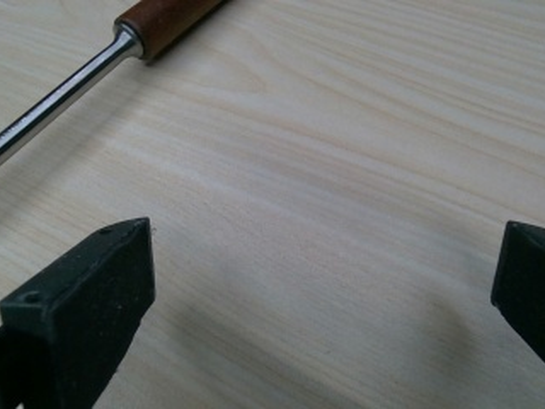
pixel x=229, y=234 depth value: 12 centimeters
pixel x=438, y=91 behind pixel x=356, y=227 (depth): 3 centimeters
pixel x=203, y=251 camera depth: 12 centimeters
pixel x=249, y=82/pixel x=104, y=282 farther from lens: pixel x=249, y=82
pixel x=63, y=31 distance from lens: 17 centimeters
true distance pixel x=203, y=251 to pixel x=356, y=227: 5 centimeters
